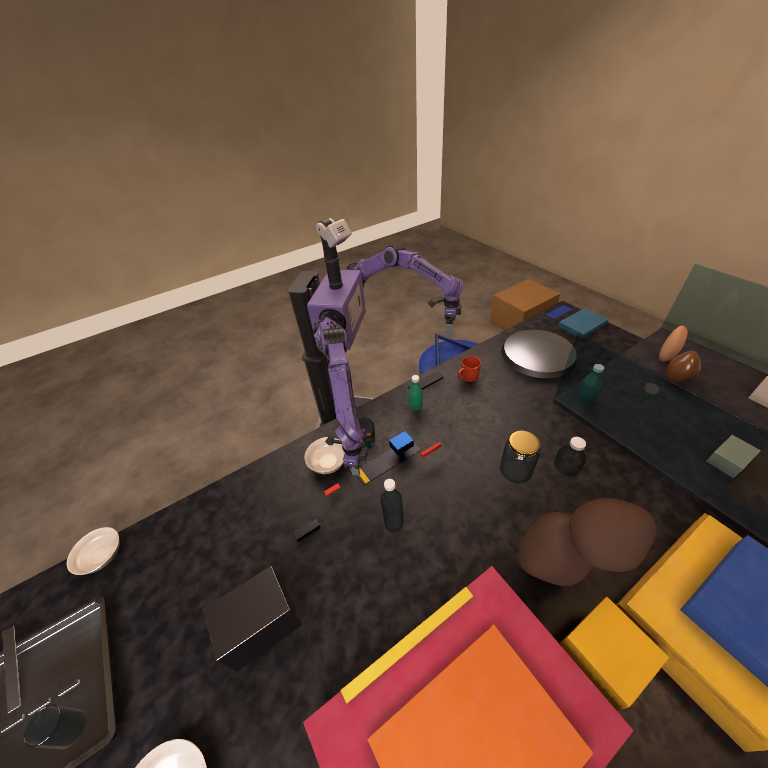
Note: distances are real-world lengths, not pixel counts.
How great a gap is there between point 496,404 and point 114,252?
4.236m

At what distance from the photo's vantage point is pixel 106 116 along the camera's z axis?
3300 millimetres

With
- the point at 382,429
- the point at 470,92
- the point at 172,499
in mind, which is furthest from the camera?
the point at 470,92

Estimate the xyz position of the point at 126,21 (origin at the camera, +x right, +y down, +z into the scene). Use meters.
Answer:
(-2.124, -2.990, 3.065)

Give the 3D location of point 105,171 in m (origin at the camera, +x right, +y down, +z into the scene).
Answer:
(-2.618, -1.998, 3.493)

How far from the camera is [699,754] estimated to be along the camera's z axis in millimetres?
857

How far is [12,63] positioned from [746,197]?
547.2 centimetres

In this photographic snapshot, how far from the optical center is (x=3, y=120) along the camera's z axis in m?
2.993

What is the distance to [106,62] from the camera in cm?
312.7

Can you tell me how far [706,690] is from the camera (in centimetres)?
87.2

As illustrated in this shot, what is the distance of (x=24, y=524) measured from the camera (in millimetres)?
2280

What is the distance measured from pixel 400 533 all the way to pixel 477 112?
4450mm

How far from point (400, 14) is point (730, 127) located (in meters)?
3.611

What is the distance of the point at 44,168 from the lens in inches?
128.52

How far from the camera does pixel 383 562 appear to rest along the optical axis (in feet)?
3.985

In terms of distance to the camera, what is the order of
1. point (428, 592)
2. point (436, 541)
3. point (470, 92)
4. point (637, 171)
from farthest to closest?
1. point (470, 92)
2. point (637, 171)
3. point (436, 541)
4. point (428, 592)

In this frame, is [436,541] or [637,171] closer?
[436,541]

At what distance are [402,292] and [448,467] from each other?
2827 mm

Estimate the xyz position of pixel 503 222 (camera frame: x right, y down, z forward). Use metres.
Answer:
(1.383, -1.869, 4.301)

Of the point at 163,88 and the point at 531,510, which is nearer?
the point at 531,510

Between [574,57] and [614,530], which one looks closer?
[614,530]

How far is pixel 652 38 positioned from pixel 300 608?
400.8 cm

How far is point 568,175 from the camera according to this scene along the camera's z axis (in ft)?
11.336
